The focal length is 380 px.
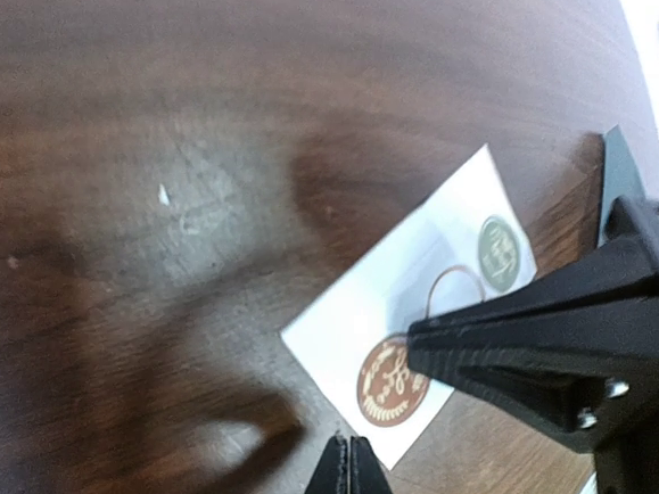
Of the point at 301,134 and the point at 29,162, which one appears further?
the point at 301,134

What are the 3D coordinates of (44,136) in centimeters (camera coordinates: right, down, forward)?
(-6.4, -2.5, 6.8)

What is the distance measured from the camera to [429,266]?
12.9 cm

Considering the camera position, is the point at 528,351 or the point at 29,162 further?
the point at 528,351

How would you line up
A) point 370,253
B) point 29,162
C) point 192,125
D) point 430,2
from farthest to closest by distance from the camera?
point 430,2, point 370,253, point 192,125, point 29,162

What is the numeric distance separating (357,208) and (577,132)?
20.3cm

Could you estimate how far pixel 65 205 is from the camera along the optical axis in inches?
2.78

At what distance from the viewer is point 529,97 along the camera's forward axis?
0.179 metres

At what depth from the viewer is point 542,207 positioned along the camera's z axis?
17.7cm

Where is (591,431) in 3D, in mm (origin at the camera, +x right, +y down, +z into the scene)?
(82, 58, 92)

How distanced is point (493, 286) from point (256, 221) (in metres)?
0.105

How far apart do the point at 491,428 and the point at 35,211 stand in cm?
18.5

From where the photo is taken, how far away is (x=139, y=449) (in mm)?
76

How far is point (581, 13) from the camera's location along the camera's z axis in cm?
26.7

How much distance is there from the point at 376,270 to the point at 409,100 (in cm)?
6.1

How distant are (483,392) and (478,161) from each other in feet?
0.298

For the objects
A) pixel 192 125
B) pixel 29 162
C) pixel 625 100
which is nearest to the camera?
pixel 29 162

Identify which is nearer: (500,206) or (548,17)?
(500,206)

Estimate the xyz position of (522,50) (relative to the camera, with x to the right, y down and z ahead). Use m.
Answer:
(0.109, -0.113, 0.180)

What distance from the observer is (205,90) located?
3.48 inches

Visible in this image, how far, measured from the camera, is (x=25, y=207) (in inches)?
2.58

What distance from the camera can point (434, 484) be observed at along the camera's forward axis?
130 millimetres

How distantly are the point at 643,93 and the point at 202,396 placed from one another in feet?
2.196
